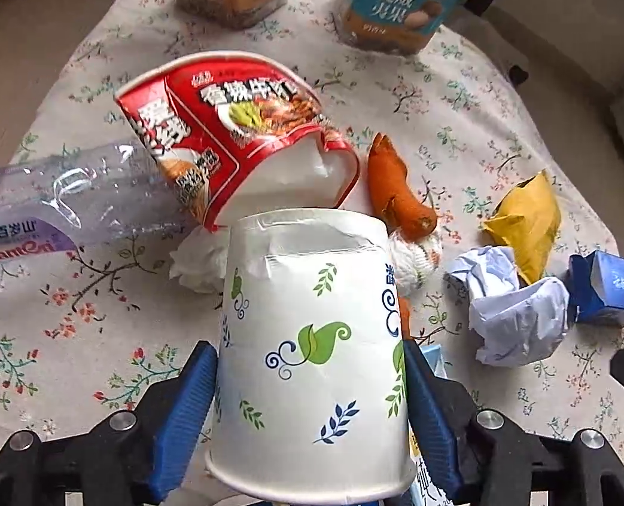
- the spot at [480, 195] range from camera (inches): 11.7
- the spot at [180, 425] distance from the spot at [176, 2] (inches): 14.6
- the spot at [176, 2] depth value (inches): 11.3
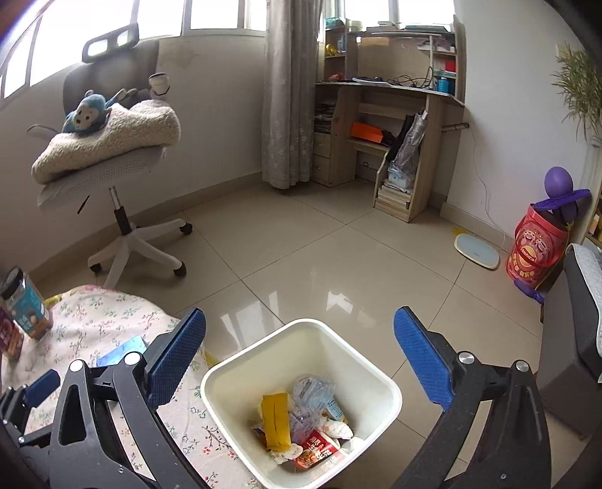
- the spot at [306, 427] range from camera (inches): 13.5
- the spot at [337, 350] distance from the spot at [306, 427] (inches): 7.3
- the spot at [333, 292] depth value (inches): 30.9
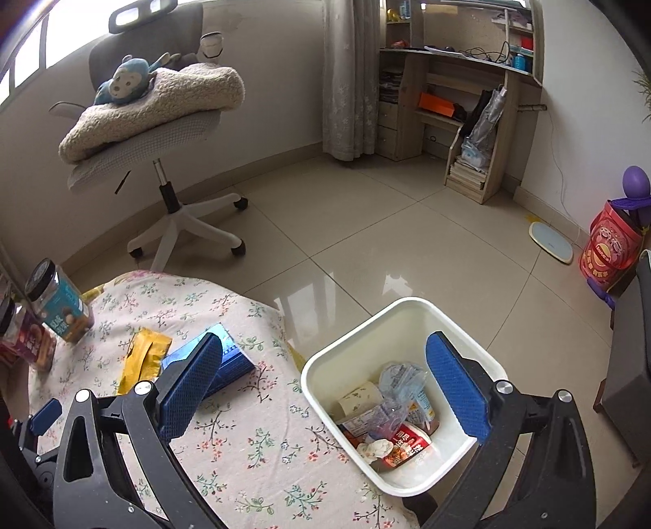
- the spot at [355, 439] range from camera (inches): 15.9
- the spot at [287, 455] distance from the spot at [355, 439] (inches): 9.8
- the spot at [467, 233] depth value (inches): 35.5
